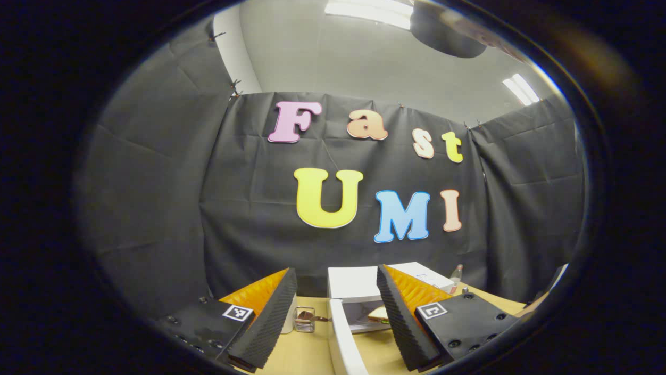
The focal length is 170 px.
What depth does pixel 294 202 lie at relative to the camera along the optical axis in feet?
2.61

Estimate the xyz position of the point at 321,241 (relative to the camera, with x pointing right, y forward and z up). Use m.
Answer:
(-0.057, 0.772, -0.289)

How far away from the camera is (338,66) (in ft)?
5.73

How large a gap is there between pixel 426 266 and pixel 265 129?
1333mm

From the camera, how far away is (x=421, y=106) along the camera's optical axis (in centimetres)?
212.1

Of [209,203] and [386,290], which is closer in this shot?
[386,290]

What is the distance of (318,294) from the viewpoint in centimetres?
69.7

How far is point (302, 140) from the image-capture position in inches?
35.74

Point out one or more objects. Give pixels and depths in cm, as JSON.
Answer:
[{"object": "microwave oven", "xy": [360, 287], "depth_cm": 44.8}]

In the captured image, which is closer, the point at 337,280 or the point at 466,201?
the point at 337,280

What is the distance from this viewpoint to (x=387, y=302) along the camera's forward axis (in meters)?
0.09

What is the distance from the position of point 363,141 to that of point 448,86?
6.726 ft

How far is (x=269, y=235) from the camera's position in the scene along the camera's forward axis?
726mm

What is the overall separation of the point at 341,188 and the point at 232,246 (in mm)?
649

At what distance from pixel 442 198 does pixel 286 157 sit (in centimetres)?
99.7

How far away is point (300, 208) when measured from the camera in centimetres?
79.0

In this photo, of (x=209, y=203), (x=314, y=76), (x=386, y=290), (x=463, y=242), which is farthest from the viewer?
(x=314, y=76)

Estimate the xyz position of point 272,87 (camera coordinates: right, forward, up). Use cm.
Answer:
(-94.6, 211.7, 179.8)
